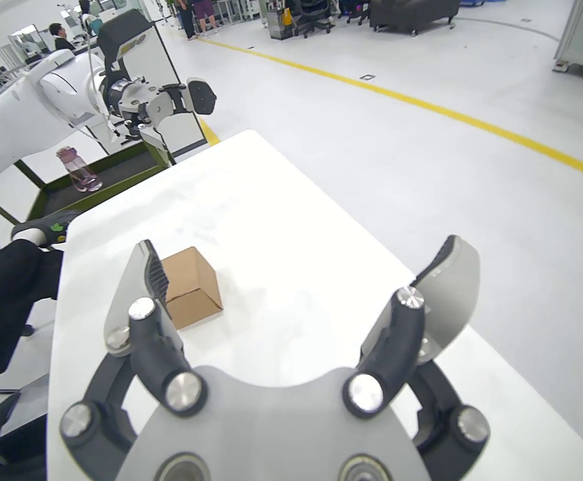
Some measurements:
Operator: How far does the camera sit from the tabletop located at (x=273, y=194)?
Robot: The camera is 53.3 cm from the tabletop located at (x=273, y=194).
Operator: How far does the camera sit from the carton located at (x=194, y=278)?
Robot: The camera is 35.0 cm from the carton located at (x=194, y=278).
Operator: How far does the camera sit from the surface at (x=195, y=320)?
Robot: The camera is 39.0 cm from the surface at (x=195, y=320).
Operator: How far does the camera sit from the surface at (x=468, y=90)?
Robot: The camera is 180.9 cm from the surface at (x=468, y=90).
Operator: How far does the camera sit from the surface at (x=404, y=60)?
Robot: The camera is 236.5 cm from the surface at (x=404, y=60).
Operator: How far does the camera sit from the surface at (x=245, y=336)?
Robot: The camera is 36.8 cm from the surface at (x=245, y=336).
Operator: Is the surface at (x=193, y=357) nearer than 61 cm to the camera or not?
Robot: yes
